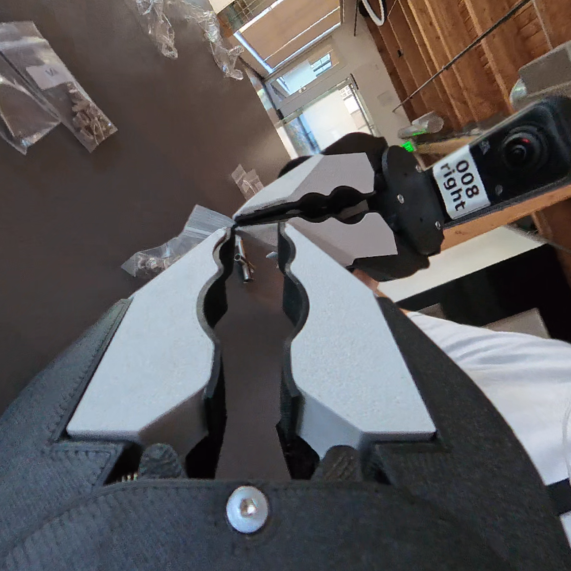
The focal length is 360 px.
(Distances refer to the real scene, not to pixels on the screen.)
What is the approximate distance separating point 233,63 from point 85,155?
417 millimetres

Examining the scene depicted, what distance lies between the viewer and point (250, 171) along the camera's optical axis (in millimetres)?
425

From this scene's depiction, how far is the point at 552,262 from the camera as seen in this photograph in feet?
15.181

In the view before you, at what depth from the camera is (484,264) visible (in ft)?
15.960

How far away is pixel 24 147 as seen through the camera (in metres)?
0.132

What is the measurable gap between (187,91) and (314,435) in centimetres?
35.7

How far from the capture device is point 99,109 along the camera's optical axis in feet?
0.610

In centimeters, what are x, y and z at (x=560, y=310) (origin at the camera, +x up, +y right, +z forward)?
(-27.6, 340.0, 479.8)

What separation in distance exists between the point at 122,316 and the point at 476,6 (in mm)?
5401

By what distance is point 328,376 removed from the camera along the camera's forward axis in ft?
0.250

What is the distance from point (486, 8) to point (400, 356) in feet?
17.729

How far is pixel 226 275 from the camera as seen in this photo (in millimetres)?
126

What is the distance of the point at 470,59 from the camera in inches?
192.81

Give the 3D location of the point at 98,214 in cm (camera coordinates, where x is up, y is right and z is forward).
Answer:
(3.3, -8.8, 15.6)

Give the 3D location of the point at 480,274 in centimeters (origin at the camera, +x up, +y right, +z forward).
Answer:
(18.1, 249.6, 486.0)

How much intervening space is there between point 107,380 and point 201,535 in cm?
3.7

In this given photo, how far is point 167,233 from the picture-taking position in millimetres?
204
